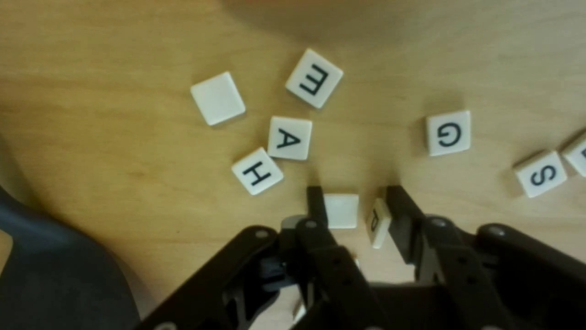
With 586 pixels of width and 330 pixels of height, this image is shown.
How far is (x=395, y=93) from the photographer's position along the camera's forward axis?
14.8 cm

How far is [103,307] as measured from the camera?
0.176 metres

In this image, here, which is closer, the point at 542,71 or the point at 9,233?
the point at 542,71

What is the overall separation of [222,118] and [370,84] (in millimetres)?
67

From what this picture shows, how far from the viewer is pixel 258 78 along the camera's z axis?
146mm

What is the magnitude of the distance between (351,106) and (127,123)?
0.103 metres

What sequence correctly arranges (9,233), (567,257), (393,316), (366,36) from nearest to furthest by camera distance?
(393,316) → (567,257) → (366,36) → (9,233)

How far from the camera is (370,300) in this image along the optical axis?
78 mm

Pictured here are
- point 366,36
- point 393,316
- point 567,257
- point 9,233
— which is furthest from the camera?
point 9,233

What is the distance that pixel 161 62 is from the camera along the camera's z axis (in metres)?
0.144

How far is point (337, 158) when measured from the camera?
162 mm

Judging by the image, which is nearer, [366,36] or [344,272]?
[344,272]

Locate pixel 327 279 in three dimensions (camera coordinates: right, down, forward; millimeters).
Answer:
(8, 30, 89)

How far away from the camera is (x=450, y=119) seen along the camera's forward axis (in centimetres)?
15.0

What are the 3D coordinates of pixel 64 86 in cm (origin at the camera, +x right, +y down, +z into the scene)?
(-10.1, -3.6, 14.8)

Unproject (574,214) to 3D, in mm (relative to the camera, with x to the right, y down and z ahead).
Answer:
(145, 25, 175)

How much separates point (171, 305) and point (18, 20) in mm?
135

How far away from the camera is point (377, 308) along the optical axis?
76 millimetres

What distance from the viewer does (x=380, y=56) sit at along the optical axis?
14.2 centimetres

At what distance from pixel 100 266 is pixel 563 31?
0.795 ft

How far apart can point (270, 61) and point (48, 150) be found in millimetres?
115

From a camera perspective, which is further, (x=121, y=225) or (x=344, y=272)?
(x=121, y=225)
